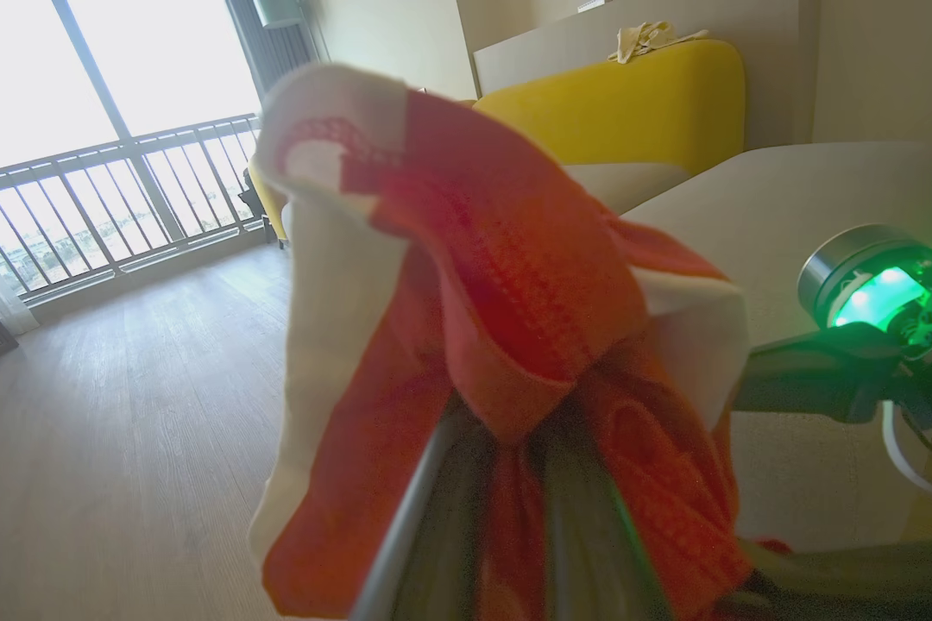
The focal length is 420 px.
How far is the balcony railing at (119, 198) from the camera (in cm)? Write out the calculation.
True size ≈ 77.0 cm
Edges: (106, 144), (135, 262)
Size in the image = √((135 - 106)² + (262 - 144)²) = 122 px
Distance from the camera = focal length · true size / size in the image = 420 · 77.0 / 122 = 265.1 cm
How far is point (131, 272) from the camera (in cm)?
264.5
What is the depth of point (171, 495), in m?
0.888
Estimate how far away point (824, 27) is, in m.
1.180
